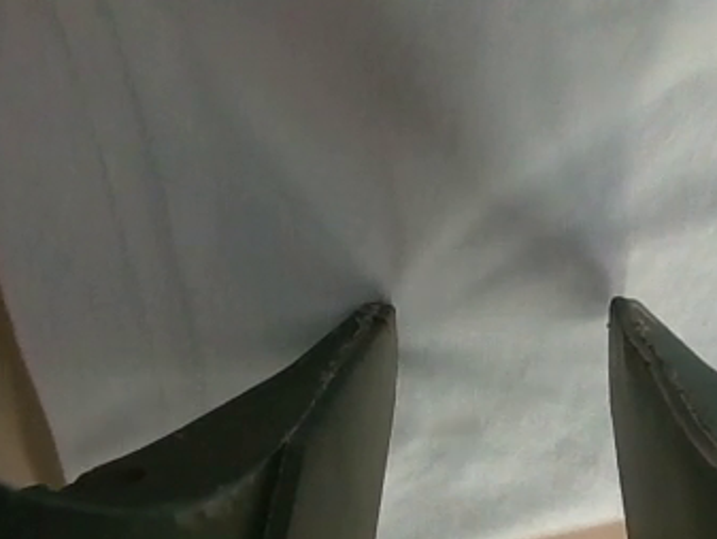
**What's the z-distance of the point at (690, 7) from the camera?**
From where the picture was taken, the point at (690, 7) is about 11.7 centimetres away.

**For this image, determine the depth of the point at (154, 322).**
From where the picture was taken, the point at (154, 322) is about 14.1 centimetres away.

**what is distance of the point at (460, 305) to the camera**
From where the picture was taken, the point at (460, 305) is about 14.6 centimetres away.

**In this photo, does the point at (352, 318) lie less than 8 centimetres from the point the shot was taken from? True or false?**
false

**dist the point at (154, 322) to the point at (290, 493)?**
The real-world distance between the point at (154, 322) and the point at (290, 493) is approximately 6.4 centimetres.

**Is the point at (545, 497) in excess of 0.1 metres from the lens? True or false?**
true

